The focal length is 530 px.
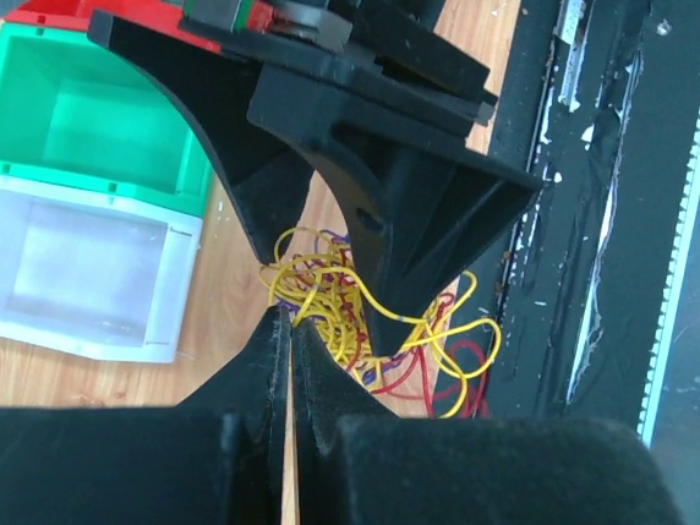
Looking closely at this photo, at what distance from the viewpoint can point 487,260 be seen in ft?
1.506

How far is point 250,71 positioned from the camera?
16.8cm

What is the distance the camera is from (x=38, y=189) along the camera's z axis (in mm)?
377

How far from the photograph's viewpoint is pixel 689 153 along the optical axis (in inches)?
17.79

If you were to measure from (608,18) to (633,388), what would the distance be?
0.305 m

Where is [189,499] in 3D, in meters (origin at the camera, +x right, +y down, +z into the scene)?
(-0.010, 0.014, 0.031)

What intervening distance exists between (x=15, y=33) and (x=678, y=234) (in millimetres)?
550

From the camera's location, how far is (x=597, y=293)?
444 millimetres

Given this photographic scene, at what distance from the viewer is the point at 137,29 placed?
0.142 metres

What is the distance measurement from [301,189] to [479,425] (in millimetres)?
179

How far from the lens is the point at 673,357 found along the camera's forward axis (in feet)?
1.440

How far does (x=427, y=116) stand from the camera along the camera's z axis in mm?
134

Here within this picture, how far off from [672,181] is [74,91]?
1.707ft

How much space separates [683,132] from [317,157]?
0.440 metres

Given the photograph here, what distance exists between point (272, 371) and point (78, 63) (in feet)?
1.415

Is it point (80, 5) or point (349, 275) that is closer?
point (349, 275)

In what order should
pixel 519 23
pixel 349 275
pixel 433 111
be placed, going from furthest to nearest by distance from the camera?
pixel 519 23 > pixel 349 275 > pixel 433 111

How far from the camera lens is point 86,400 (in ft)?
1.447

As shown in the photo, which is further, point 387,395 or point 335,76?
point 387,395

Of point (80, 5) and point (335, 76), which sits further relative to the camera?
point (80, 5)

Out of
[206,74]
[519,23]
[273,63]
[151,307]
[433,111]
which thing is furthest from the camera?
[519,23]

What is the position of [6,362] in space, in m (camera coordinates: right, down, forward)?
(-0.309, 0.091, 0.443)

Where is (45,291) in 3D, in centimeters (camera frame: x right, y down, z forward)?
(-27.2, 2.6, 44.5)
